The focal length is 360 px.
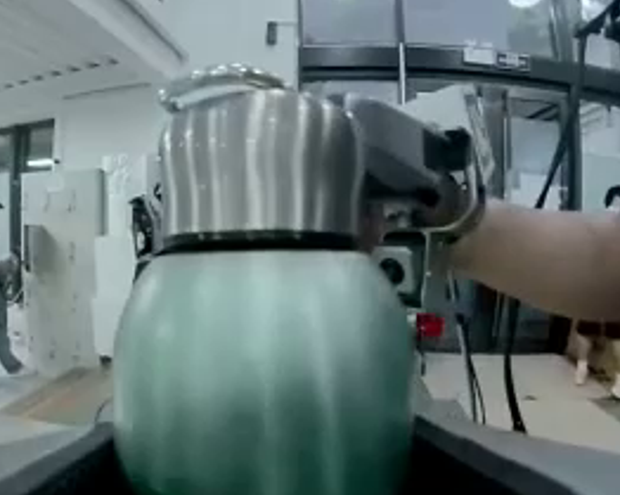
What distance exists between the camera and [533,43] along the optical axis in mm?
3000

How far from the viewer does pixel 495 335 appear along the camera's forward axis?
3292 millimetres

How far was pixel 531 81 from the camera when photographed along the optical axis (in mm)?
2994

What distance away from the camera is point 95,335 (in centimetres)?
262.9

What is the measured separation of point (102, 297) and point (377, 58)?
3203mm

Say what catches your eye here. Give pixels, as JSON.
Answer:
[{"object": "lid", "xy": [254, 164]}, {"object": "cup", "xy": [266, 458]}]

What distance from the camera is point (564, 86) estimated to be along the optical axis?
296.2cm

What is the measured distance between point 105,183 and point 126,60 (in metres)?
1.031

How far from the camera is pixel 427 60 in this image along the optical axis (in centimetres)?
304.9

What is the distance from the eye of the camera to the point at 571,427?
187.0 centimetres

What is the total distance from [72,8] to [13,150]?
293.7 centimetres

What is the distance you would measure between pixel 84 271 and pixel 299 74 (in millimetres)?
2574

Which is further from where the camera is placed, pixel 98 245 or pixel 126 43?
pixel 98 245

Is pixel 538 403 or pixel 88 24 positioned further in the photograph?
pixel 538 403

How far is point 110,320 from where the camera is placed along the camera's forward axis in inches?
102.62

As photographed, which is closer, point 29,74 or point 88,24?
point 88,24

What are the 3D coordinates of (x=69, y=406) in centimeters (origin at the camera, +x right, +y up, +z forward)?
(-157.8, -107.2, 193.4)

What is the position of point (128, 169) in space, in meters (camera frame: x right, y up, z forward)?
(-1.482, 0.658, 2.677)
